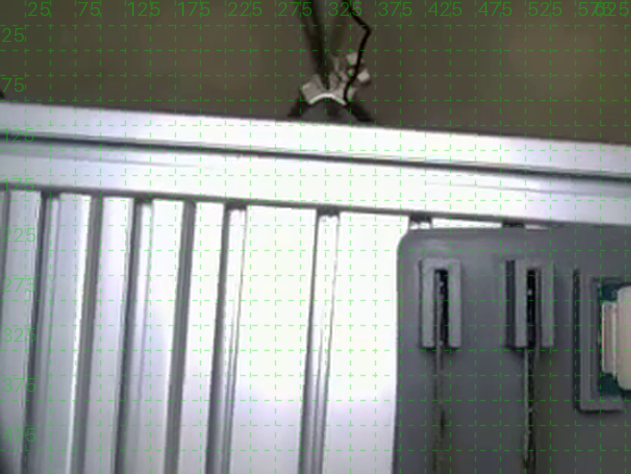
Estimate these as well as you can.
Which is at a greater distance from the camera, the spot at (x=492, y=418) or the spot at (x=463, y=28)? spot at (x=463, y=28)
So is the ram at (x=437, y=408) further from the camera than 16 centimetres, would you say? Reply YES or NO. YES.
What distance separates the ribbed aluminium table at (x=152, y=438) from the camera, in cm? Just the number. 32.1
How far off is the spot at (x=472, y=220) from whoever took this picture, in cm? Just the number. 32.4
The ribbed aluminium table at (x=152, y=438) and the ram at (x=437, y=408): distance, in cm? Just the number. 12.0
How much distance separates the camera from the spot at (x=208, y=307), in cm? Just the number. 32.7
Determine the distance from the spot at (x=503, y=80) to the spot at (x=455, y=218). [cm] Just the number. 90.4
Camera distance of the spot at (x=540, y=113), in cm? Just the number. 115.6
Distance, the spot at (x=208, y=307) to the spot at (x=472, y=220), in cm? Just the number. 11.8
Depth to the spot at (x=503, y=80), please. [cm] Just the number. 117.0
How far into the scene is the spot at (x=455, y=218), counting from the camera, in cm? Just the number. 32.5
